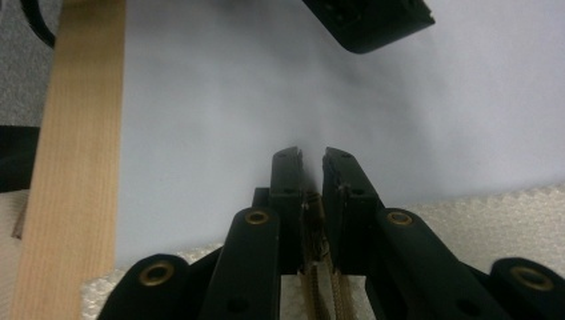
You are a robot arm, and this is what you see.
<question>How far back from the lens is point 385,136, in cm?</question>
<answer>12.8 cm</answer>
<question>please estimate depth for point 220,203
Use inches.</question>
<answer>4.7 in</answer>
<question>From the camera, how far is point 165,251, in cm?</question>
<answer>11.3 cm</answer>
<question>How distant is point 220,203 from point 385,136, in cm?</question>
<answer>7.7 cm</answer>
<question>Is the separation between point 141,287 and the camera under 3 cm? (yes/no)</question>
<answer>No</answer>
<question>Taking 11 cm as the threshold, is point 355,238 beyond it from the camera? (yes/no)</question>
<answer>No</answer>
